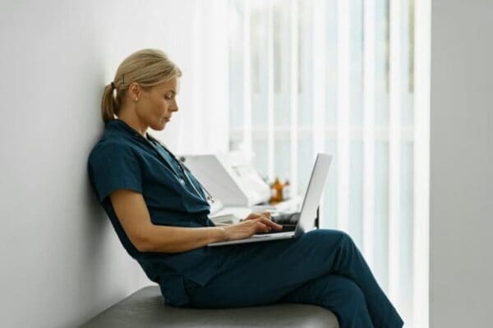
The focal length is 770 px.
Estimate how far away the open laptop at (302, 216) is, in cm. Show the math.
Edge pixels: (216, 246), (327, 154)
Real size ≈ 45.2 cm
Apparent size = √((327 - 216)² + (246 - 154)²) = 144 px
Depth = focal length · real size / apparent size = 770 · 45.2 / 144 = 241.7 cm
